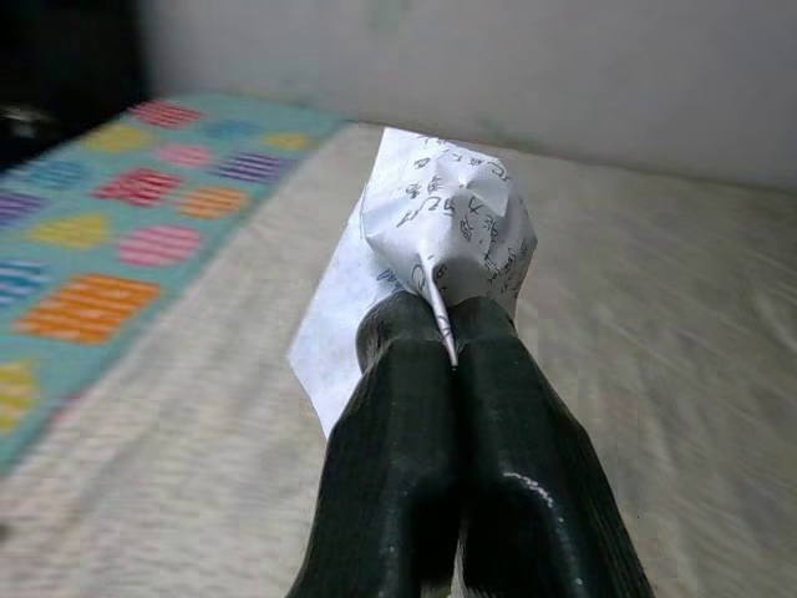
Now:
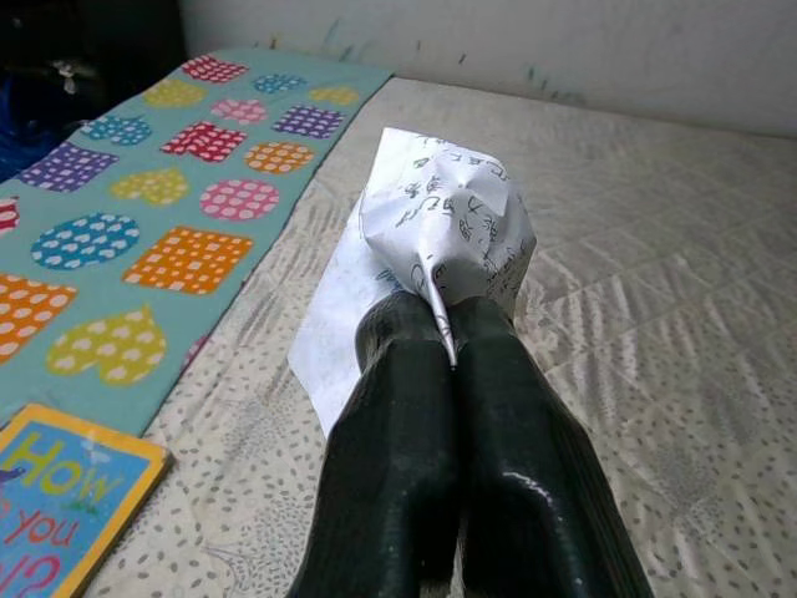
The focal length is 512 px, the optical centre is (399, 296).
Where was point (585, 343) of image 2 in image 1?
hidden
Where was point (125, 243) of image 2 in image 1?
[27, 290]
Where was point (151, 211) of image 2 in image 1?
[64, 256]
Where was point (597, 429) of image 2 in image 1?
hidden
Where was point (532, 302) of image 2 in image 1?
hidden
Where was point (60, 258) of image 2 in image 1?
out of view
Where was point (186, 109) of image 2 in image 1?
[128, 153]
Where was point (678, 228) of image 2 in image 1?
[611, 277]
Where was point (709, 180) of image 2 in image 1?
[651, 227]
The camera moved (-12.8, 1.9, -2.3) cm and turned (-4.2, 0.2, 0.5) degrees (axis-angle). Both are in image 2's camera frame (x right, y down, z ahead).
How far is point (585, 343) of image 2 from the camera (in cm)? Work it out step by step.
Match in image 1: hidden, so can't triangulate
Depth ≈ 64.8 cm
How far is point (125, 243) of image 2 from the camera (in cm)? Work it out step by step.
Match in image 1: (27, 290)
Lens distortion: small
With the camera's turn undone = (27, 290) rotated by (4.2, -0.2, -0.5) degrees = (23, 256)
Parallax in x = 23 − 125 = -102 px
Pixels from centre = 23 − 399 = -376 px
Depth = (focal length × move right − pixels from centre × move ahead) ÷ parallax = (512 × (-12.8) − (-376) × (-2.3)) ÷ (-102) = (-6553.6 − 864.8) ÷ (-102) = -7418.4 ÷ (-102) = 72.7 cm
